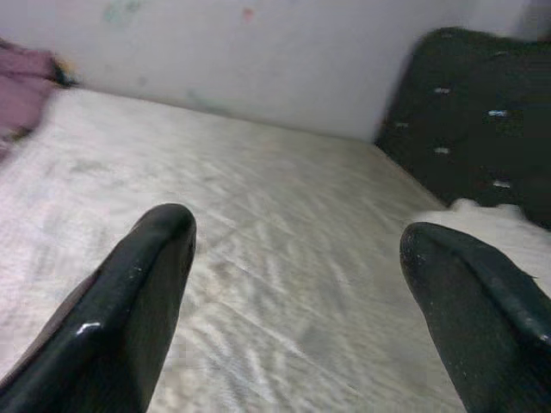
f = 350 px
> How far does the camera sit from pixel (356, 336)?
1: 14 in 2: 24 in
2: 24 in
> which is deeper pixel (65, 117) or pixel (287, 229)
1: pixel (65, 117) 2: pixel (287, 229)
1: pixel (65, 117)
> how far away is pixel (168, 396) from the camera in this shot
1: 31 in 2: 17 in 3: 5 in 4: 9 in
2: 17 in
